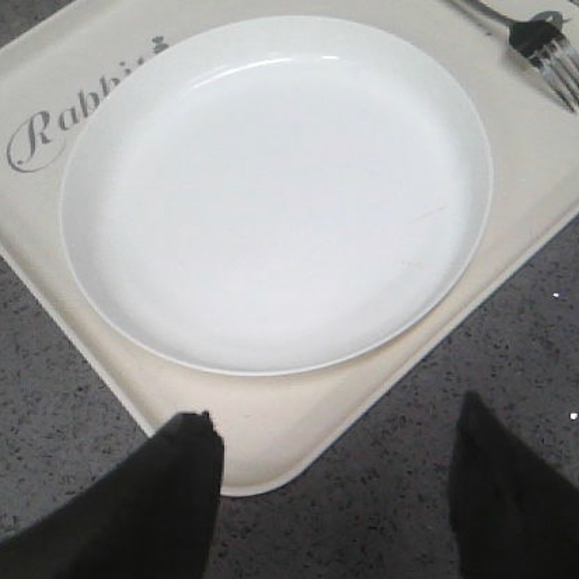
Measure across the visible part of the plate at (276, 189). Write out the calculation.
Actual size ~ 18.2 cm
Edge pixels: (63, 238), (490, 153)
Size in pixels = sqrt((490 - 63)**2 + (238 - 153)**2) = 435 px
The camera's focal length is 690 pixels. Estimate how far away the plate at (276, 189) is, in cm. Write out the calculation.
Distance from the camera = focal length * actual size / size in pixels = 690 * 18.2 / 435 = 28.9 cm
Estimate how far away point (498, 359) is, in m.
0.270
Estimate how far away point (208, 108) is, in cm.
33.4
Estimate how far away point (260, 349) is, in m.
0.276
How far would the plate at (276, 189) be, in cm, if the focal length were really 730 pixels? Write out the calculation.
Distance from the camera = focal length * actual size / size in pixels = 730 * 18.2 / 435 = 30.5 cm
